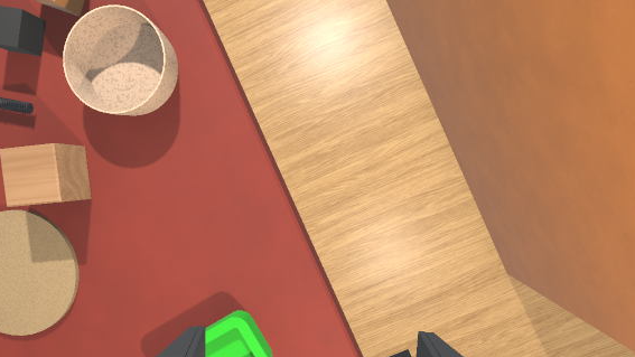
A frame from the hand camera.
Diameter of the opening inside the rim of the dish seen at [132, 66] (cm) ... 6.5
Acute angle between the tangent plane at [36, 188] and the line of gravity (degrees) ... 90
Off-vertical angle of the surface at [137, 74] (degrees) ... 90
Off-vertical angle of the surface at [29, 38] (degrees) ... 0
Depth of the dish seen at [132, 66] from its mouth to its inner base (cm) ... 2.6
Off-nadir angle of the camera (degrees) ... 3
